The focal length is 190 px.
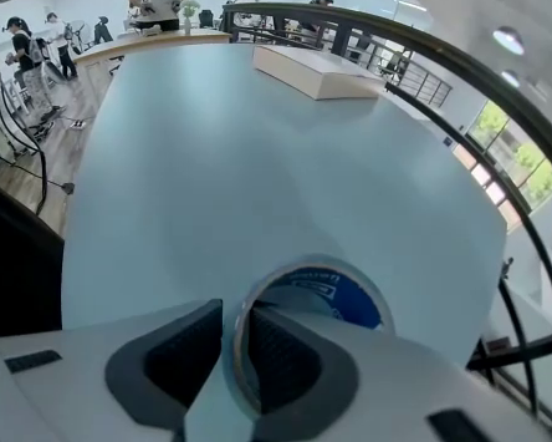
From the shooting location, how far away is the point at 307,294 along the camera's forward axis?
0.434ft

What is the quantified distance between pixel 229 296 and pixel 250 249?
0.041 metres

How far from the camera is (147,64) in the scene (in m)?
0.375

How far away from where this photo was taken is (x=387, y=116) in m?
0.422

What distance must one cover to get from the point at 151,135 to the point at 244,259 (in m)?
0.207

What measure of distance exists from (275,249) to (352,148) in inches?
8.45

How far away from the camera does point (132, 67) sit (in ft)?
1.151

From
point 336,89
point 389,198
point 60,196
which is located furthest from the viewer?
point 60,196

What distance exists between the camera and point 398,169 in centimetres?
28.2

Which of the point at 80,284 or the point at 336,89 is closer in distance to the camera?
the point at 80,284

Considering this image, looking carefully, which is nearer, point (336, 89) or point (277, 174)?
point (277, 174)

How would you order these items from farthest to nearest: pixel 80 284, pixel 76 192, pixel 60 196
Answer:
pixel 60 196 → pixel 76 192 → pixel 80 284

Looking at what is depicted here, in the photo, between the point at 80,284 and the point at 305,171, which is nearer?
the point at 80,284

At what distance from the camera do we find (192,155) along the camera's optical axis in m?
0.193

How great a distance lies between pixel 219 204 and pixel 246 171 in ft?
0.179

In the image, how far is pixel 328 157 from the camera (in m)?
0.248

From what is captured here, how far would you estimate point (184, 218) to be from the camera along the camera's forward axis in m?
0.149

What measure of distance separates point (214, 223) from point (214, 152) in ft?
0.322

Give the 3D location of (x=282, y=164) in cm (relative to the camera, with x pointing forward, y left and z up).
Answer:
(21.7, -0.9, 6.5)

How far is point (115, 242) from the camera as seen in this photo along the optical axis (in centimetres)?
11.9

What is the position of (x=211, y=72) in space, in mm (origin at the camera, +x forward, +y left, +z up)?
(364, 140, 362)

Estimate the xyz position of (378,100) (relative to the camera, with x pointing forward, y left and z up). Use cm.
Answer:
(49.0, -32.2, 34.9)

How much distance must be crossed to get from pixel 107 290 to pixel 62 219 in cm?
140.0
